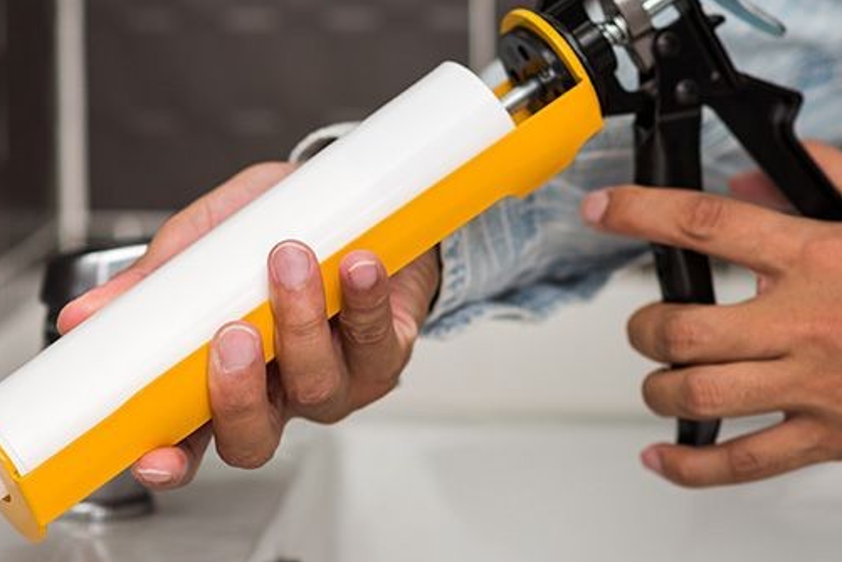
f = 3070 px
the black gun handle at (x=674, y=263) width across (millimetres): 27
the metal faucet breadth (millimetres): 50
